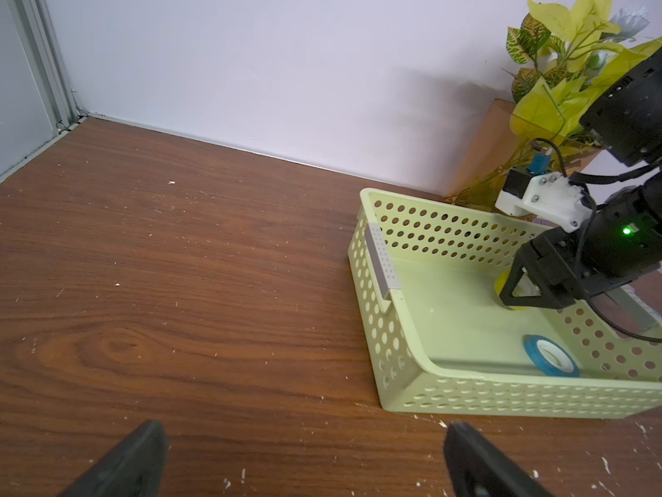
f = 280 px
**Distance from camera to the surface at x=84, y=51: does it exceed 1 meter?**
No.

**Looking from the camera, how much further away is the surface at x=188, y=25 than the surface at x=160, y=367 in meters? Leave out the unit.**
0.217

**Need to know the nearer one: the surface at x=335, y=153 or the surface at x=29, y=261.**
surface at x=29, y=261

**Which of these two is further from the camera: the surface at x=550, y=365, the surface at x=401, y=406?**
surface at x=550, y=365

